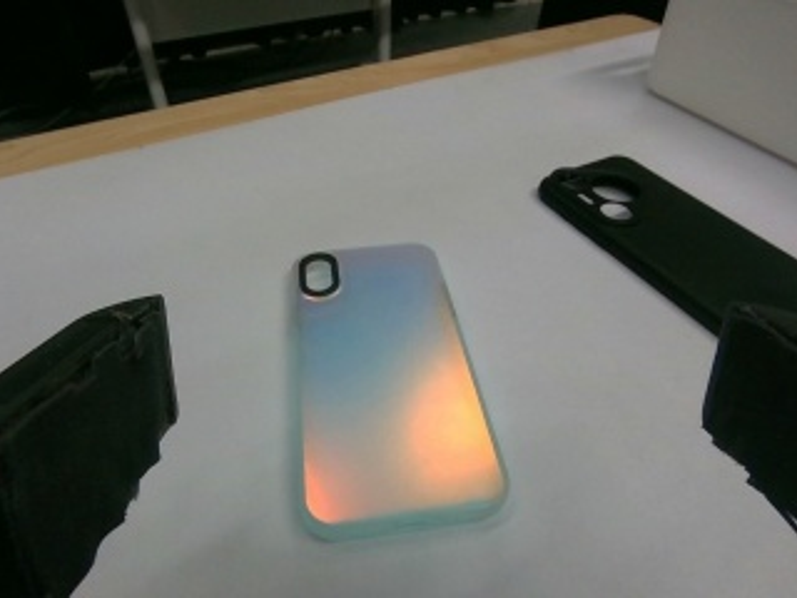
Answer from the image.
the phone case near (x=402, y=464) physical width (centimetres): 7.4
the phone case near (x=402, y=464) camera distance (centimetres): 20.5
